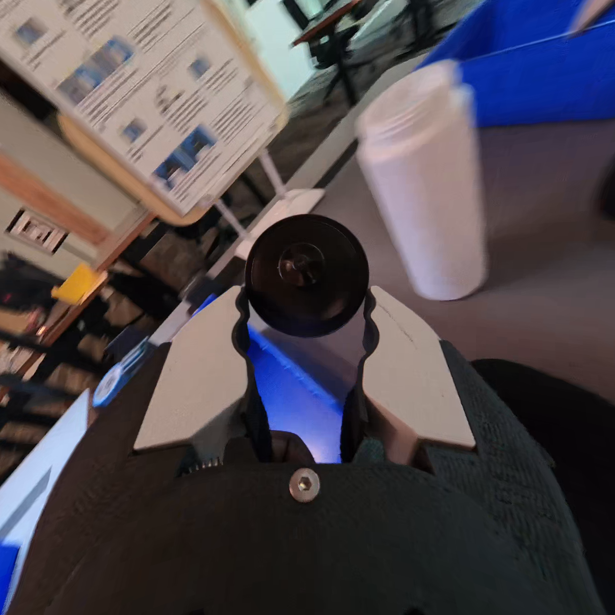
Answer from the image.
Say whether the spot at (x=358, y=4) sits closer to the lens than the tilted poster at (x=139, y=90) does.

No.

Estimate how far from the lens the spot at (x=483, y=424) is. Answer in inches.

2.5 in.

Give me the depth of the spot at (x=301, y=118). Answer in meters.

3.565 m.

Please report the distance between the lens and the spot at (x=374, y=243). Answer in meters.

0.408 m.

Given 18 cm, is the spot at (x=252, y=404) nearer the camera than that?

Yes.

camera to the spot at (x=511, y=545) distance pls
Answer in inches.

1.7 in.

